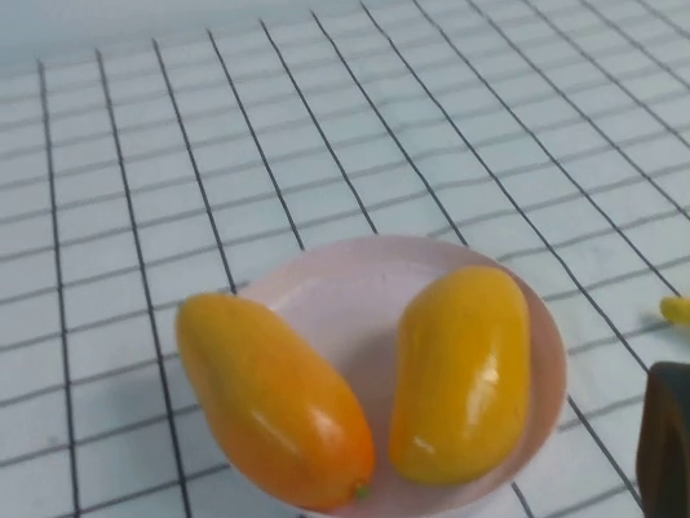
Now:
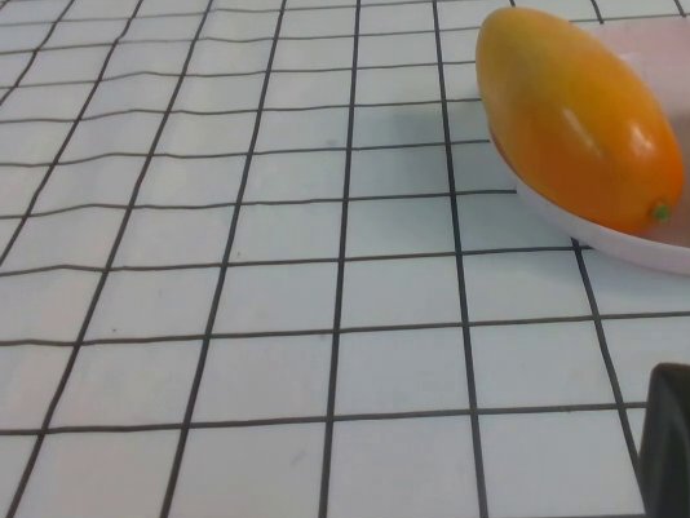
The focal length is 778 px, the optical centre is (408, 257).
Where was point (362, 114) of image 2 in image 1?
[79, 394]
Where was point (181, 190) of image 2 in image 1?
out of view
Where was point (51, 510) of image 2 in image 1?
out of view
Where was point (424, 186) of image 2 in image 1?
[153, 477]
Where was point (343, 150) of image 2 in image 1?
[66, 448]
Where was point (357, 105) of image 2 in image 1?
[72, 382]
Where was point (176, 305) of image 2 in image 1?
out of view
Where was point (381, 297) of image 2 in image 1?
out of view
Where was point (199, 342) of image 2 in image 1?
out of view
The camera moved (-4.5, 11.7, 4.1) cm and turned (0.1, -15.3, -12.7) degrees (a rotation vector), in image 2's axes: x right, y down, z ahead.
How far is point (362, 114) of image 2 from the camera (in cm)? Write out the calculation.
Same point in image 1: (79, 394)
Lens distortion: small
Corrected for the turn = (79, 394) rotated by (-0.1, 15.3, 12.7) degrees = (282, 337)
Parallax in y = 337 - 114 = 223 px
Pixels from centre = 337 - 257 = 80 px
Depth = (focal length × move down - pixels from centre × move ahead) / parallax = (778 × 11.7 - 80 × 4.1) / 223 = (9102.6 - 328) / 223 = 8774.6 / 223 = 39.3 cm
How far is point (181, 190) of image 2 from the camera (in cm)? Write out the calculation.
Same point in image 1: out of view, so can't triangulate
Estimated depth ≈ 35.8 cm
